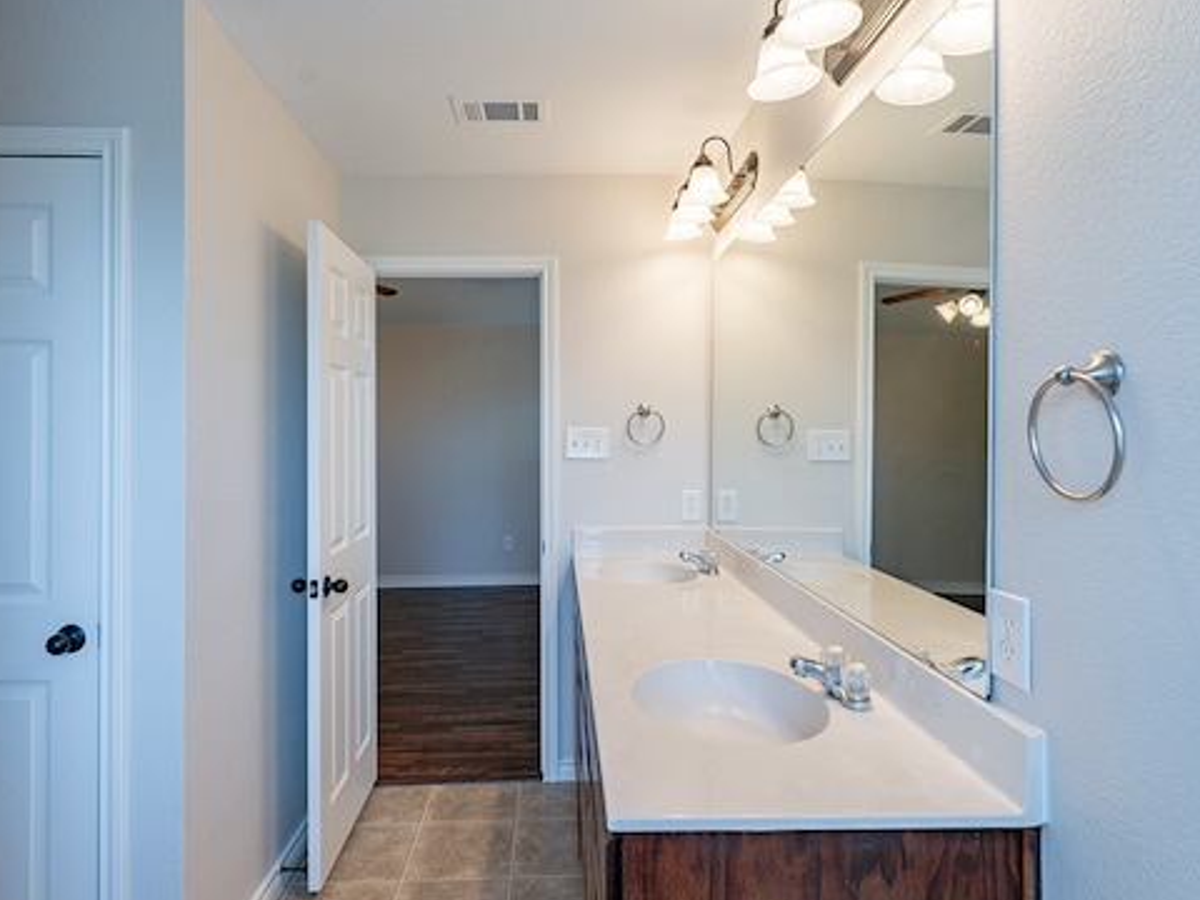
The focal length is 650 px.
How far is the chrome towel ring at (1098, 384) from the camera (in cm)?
75.6
